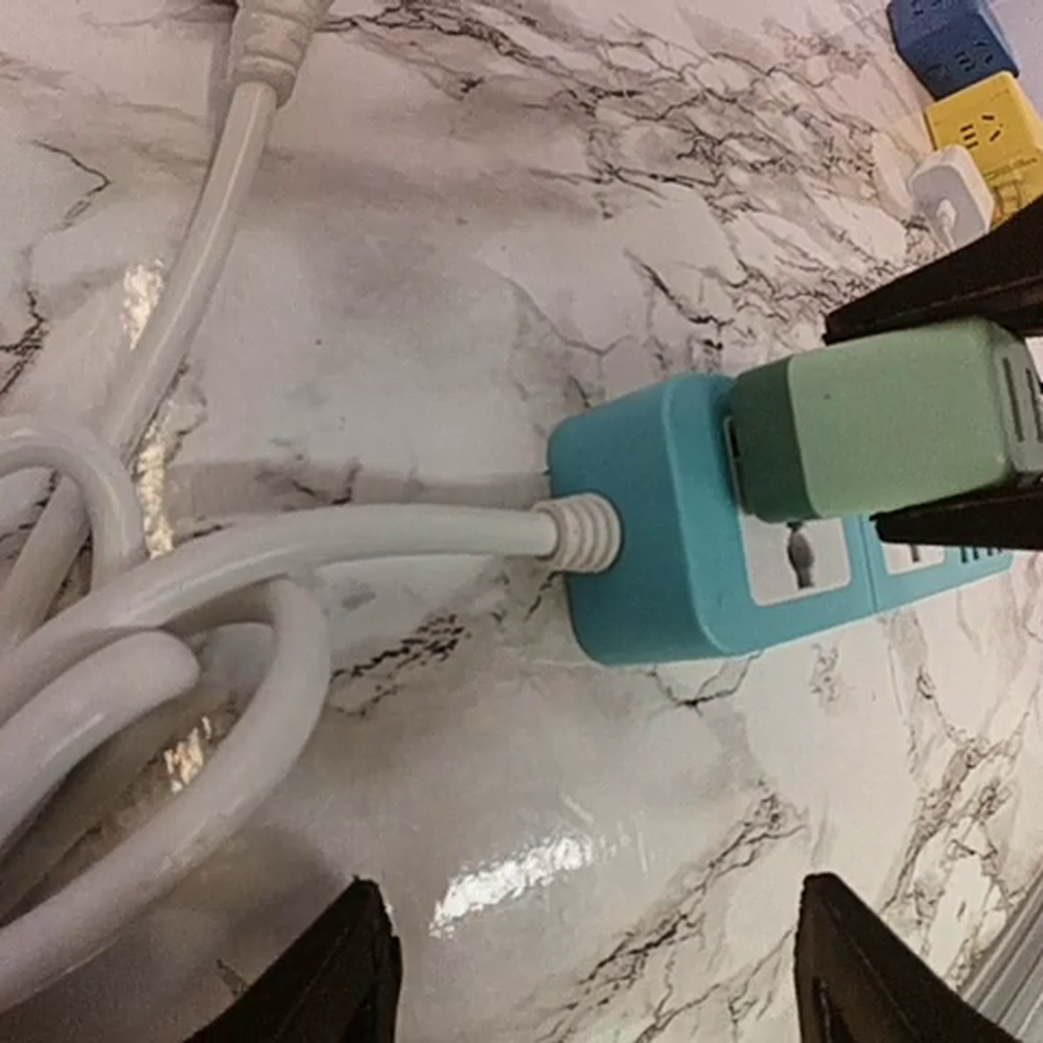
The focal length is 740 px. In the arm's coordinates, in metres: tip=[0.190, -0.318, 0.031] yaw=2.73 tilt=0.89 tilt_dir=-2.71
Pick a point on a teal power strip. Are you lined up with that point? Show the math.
Teal power strip: at (711, 581)
Where the gripper would land, going straight down: (487, 875)
Offset right in the image ≈ 0.024 m
Offset up in the image ≈ 0.048 m
Image right, in the arm's axes = (cos(yaw), sin(yaw)) = (cos(2.73), sin(2.73)) = (-0.916, 0.400)
Image up, in the arm's axes = (-sin(yaw), cos(yaw)) = (-0.400, -0.916)
Move = offset right × image right + offset up × image up = 0.024 × (-0.916, 0.400) + 0.048 × (-0.400, -0.916) = (-0.041, -0.034) m
Target = tip + move = (0.190, -0.318) + (-0.041, -0.034) = (0.149, -0.352) m
Length of the move = √((-0.041)² + (-0.034)²) = 0.053 m
Lined up (within 0.02 m)? 0.053 ≥ 0.02, so no
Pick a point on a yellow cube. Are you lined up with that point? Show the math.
Yellow cube: at (991, 118)
Where the gripper would land, going straight down: (487, 875)
Offset right in the image ≈ 0.272 m
Offset up in the image ≈ 0.307 m
Image right, in the arm's axes = (cos(yaw), sin(yaw)) = (cos(2.73), sin(2.73)) = (-0.916, 0.400)
Image up, in the arm's axes = (-sin(yaw), cos(yaw)) = (-0.400, -0.916)
Move = offset right × image right + offset up × image up = 0.272 × (-0.916, 0.400) + 0.307 × (-0.400, -0.916) = (-0.372, -0.172) m
Target = tip + move = (0.190, -0.318) + (-0.372, -0.172) = (-0.182, -0.490) m
Length of the move = √((-0.372)² + (-0.172)²) = 0.410 m
Lined up (within 0.02 m)? 0.410 ≥ 0.02, so no
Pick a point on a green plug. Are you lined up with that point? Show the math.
Green plug: at (885, 422)
Where the gripper would land, going straight down: (487, 875)
Offset right in the image ≈ 0.028 m
Offset up in the image ≈ 0.068 m
Image right, in the arm's axes = (cos(yaw), sin(yaw)) = (cos(2.73), sin(2.73)) = (-0.916, 0.400)
Image up, in the arm's axes = (-sin(yaw), cos(yaw)) = (-0.400, -0.916)
Move = offset right × image right + offset up × image up = 0.028 × (-0.916, 0.400) + 0.068 × (-0.400, -0.916) = (-0.053, -0.051) m
Target = tip + move = (0.190, -0.318) + (-0.053, -0.051) = (0.137, -0.369) m
Length of the move = √((-0.053)² + (-0.051)²) = 0.074 m
Lined up (within 0.02 m)? 0.074 ≥ 0.02, so no
